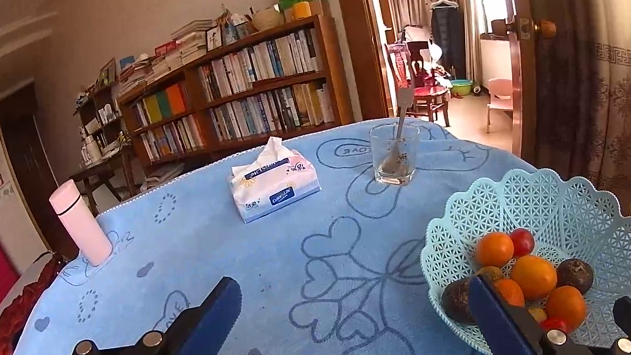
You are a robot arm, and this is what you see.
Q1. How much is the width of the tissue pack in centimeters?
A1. That'd be about 12.3 cm.

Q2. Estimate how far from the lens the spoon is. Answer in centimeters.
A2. 38.6 cm.

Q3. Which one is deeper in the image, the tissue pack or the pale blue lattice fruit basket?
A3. The tissue pack is further.

